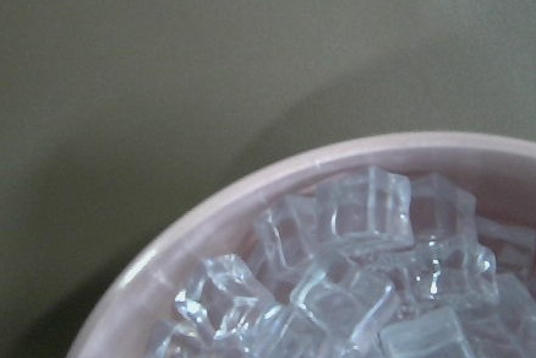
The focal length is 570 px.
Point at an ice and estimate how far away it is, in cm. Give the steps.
Pixel: (346, 299)
Opposite edges: (307, 271), (385, 323)
Span in the image = sqrt((385 - 307)^2 + (323 - 271)^2) = 94 px
True span ≈ 2.8 cm
Depth = focal length * true span / span in the image = 570 * 2.8 / 94 = 17.0 cm
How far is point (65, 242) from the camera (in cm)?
23.7
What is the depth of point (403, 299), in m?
0.17
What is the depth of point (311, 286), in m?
0.17
